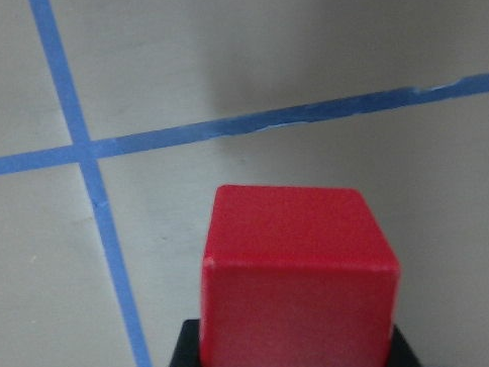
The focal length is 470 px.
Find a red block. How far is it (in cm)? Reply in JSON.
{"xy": [302, 270], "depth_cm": 11.9}
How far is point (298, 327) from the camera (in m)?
0.12
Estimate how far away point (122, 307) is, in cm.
28.6
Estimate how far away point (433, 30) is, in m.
0.23
